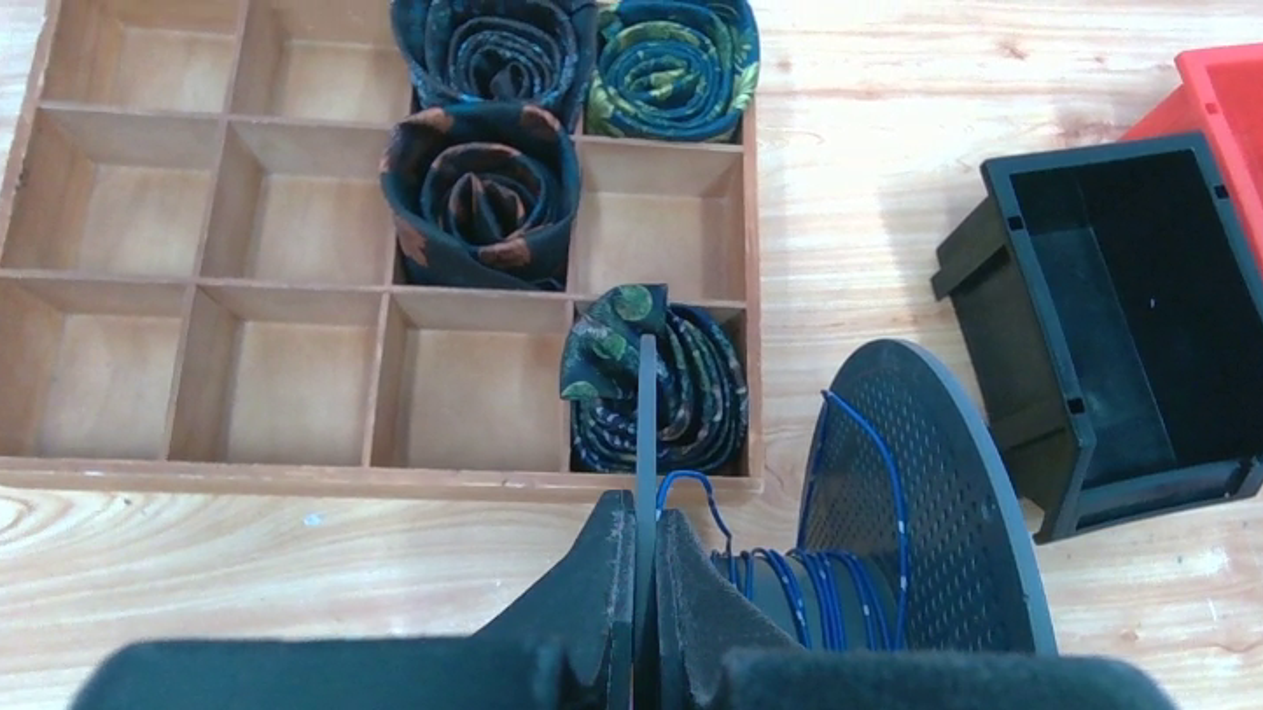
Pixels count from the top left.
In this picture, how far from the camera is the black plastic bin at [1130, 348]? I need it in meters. The distance from the camera to the black plastic bin at [1130, 348] is 0.422 meters.
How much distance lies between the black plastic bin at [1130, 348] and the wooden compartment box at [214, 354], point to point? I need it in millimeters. Measured point to point, the black plastic bin at [1130, 348] and the wooden compartment box at [214, 354] are 481 millimeters apart.
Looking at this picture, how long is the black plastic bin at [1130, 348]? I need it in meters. Based on the photo, the length of the black plastic bin at [1130, 348] is estimated at 0.188 meters.
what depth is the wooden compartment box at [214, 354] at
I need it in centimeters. Seen from the camera, the wooden compartment box at [214, 354] lies at a depth of 35.4 centimeters.
